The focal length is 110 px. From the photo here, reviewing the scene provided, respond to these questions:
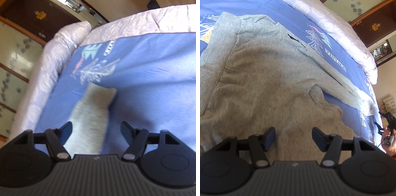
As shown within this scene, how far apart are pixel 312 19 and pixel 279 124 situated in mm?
656

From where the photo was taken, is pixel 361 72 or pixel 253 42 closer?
pixel 253 42

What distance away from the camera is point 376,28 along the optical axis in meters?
1.56

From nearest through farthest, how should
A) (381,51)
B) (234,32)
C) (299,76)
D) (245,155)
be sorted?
1. (245,155)
2. (234,32)
3. (299,76)
4. (381,51)

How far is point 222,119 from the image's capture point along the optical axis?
0.326 feet

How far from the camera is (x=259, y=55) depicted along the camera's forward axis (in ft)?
0.56

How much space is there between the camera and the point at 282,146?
0.459ft

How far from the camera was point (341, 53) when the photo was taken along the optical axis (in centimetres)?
59.2

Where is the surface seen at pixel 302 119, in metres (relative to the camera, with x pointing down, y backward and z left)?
(0.035, -0.182, -0.008)

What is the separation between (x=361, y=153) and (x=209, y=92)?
0.519ft

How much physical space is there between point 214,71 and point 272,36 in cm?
15.4

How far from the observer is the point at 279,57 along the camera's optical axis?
0.20 meters

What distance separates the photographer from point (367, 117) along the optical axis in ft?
1.56

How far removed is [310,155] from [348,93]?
26.6 centimetres

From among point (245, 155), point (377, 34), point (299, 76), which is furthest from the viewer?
point (377, 34)

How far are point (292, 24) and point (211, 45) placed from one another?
313 mm

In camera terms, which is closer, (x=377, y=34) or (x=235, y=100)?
(x=235, y=100)

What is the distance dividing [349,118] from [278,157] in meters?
0.28

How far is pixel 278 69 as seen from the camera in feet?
0.62

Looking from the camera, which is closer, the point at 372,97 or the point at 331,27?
the point at 331,27

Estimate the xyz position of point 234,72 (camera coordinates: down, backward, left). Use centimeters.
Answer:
(-3.5, -13.1, 8.4)

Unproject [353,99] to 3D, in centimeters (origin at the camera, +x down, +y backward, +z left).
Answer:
(0.2, -37.5, -20.1)

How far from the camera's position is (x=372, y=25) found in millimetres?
1516
